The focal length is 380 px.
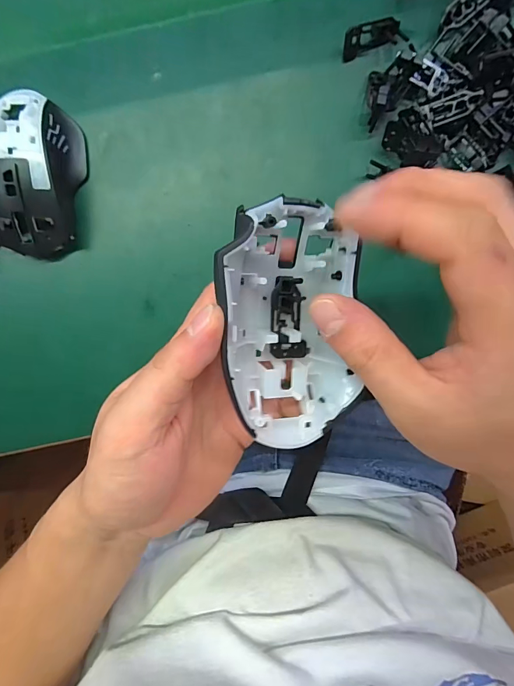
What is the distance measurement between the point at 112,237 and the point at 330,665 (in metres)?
0.336

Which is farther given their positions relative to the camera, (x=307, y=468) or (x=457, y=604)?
(x=307, y=468)

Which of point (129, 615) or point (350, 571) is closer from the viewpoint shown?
point (350, 571)

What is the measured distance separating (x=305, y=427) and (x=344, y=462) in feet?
0.679

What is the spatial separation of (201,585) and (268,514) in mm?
72

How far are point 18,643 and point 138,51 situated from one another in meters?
0.404

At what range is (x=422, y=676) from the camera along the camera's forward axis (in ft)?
0.724

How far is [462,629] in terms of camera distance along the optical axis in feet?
0.895

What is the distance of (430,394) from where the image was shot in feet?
0.538

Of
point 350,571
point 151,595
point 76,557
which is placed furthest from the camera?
point 151,595

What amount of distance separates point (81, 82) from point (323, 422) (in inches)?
12.01

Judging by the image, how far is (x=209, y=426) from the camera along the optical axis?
0.707 feet

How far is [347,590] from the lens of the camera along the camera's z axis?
0.860 ft

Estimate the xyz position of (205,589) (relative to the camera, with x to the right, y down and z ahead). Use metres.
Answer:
(-0.038, 0.183, 0.283)

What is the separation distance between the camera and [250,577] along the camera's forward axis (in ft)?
0.917

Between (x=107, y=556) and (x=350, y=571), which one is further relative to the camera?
(x=350, y=571)

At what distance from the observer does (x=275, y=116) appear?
0.291 meters

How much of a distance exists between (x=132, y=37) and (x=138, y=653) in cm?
42.7

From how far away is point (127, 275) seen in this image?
31.0cm

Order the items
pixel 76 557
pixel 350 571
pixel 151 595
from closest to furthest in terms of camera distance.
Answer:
pixel 76 557 → pixel 350 571 → pixel 151 595

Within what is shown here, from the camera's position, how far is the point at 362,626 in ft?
0.830

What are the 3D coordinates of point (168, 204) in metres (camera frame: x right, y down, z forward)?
(-0.070, -0.109, 0.300)

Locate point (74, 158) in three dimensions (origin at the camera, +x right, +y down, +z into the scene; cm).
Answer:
(-13.7, -13.8, 28.6)
